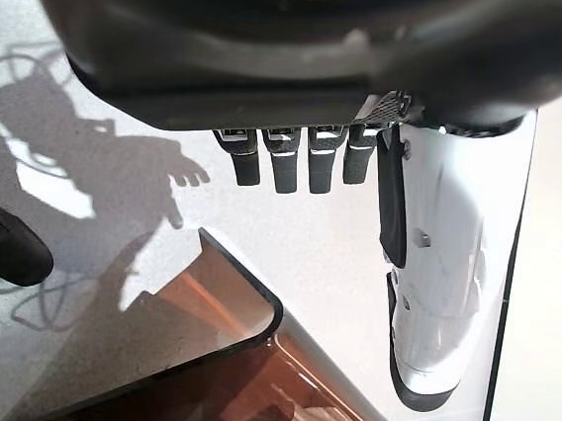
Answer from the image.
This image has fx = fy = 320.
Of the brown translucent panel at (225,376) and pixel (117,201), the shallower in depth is the brown translucent panel at (225,376).
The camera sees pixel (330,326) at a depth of 26.1 inches.
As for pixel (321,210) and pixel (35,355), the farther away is pixel (321,210).
